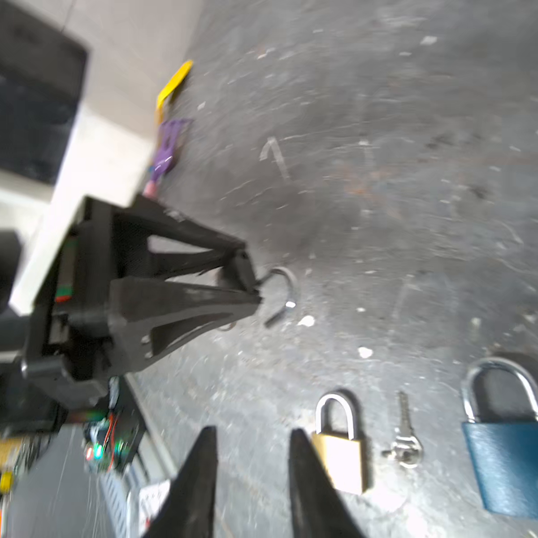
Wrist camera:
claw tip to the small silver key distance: 128 millimetres.
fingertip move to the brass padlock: Right by 56 millimetres / down by 95 millimetres / forward by 60 millimetres.
